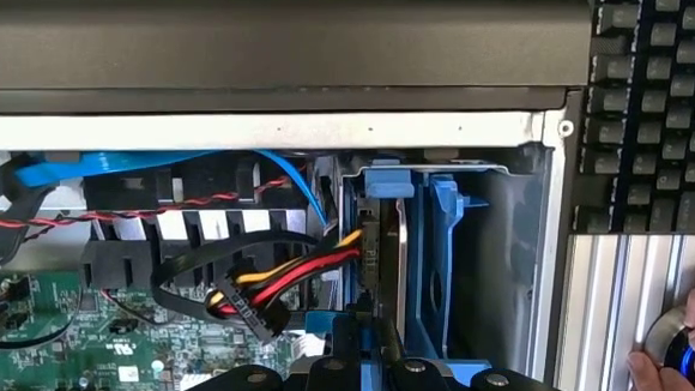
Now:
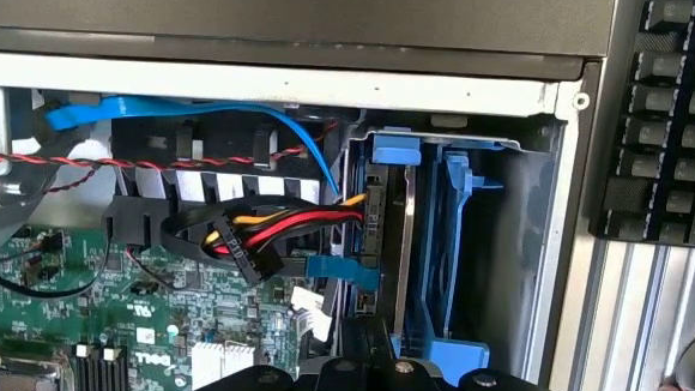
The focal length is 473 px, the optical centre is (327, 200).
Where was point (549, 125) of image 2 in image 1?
[531, 146]
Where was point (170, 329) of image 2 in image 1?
[155, 364]
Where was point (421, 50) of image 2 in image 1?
[411, 89]
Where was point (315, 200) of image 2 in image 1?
[302, 229]
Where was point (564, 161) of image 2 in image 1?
[554, 183]
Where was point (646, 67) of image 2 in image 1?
[600, 70]
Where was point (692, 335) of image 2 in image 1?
[656, 312]
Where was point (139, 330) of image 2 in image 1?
[121, 369]
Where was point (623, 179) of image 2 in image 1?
[587, 176]
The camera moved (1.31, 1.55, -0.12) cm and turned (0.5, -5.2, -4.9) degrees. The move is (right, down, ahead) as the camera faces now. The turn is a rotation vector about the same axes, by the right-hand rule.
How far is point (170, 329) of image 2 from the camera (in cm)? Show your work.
Match in image 1: (155, 364)
Lens distortion: small
Corrected for the turn = (155, 364) rotated by (-0.5, 5.2, 4.9) degrees = (189, 351)
Shift in y = 351 - 329 = 22 px
Pixels from centre = 351 - 200 = 151 px
Depth = (focal length × move down - pixels from centre × move ahead) / shift = (473 × 1.55 - 151 × (-0.12)) / 22 = (733.15 - (-18.12)) / 22 = 751.27 / 22 = 34.1 cm
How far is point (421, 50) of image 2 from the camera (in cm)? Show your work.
Match in image 1: (411, 89)
Lens distortion: small
Corrected for the turn = (411, 89) rotated by (-0.5, 5.2, 4.9) degrees = (465, 101)
Shift in y = 101 - 50 = 51 px
Pixels from centre = 101 - 200 = -99 px
Depth = (focal length × move down - pixels from centre × move ahead) / shift = (473 × 1.55 - (-99) × (-0.12)) / 51 = (733.15 - 11.88) / 51 = 721.27 / 51 = 14.1 cm
